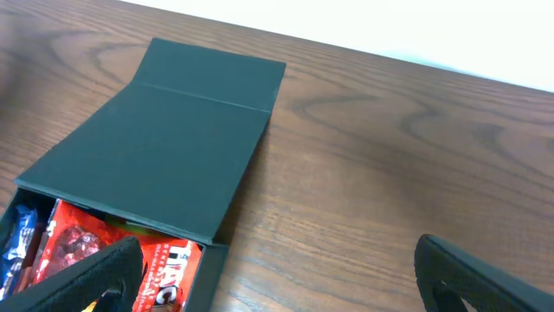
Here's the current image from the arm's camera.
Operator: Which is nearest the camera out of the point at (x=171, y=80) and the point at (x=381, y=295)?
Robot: the point at (x=381, y=295)
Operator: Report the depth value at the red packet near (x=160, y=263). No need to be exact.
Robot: 25 centimeters
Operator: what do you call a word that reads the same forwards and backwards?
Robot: a palindrome
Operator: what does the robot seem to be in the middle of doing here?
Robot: opening or closing a box
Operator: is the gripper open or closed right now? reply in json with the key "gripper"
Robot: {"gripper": "open"}
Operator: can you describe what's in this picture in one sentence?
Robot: a dark green box with its flap lid partly raised sits on a wood-grain table, with shiny red and blue wrapped packets inside and two dark gripper fingers at the bottom of the view.
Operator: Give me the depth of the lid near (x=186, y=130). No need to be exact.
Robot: 33 centimeters
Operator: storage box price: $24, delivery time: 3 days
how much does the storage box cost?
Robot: $24
